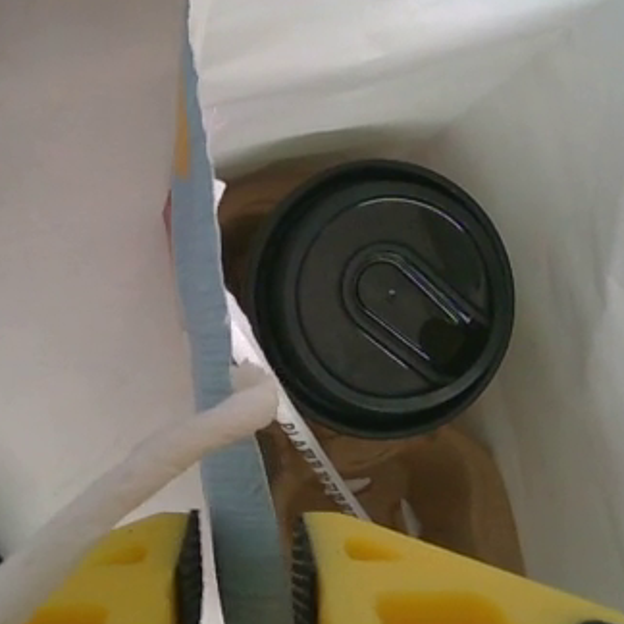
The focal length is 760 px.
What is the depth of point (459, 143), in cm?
27.1
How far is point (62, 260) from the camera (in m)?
0.340
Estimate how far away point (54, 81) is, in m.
0.350
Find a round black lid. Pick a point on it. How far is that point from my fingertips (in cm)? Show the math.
Where the fingertips would meet: at (246, 548), depth ~ 9.4 cm
Round black lid: at (380, 268), depth ~ 23.0 cm
Ahead = object depth - fingertip depth = 23.0 - 9.4 = 13.6 cm
Right of the fingertips ~ 4.3 cm
Down from the fingertips ~ -3.4 cm
Total distance = sqrt(ahead**2 + right**2 + down**2) = sqrt(13.6**2 + 4.3**2 + (-3.4)**2) = 14.7 cm
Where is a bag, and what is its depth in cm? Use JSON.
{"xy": [530, 2], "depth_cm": 18.6}
